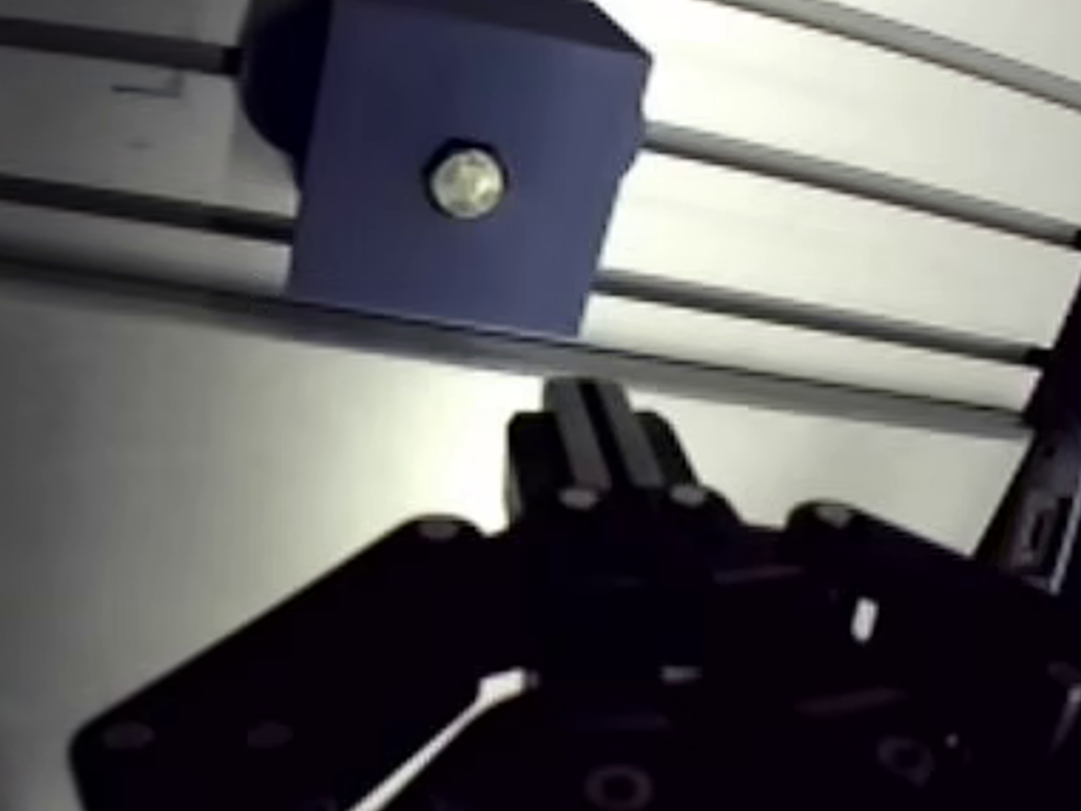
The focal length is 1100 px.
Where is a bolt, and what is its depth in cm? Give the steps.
Location: (465, 172)
Edges: (428, 182), (504, 182)
Apparent size = 504 - 428 = 76 px
True size: about 1.8 cm
Distance from the camera = focal length * true size / apparent size = 1100 * 1.8 / 76 = 26.1 cm
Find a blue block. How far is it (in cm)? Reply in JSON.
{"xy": [459, 61], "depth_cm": 24.1}
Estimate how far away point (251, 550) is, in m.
0.377
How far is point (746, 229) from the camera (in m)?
0.337
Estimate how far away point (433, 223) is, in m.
0.258
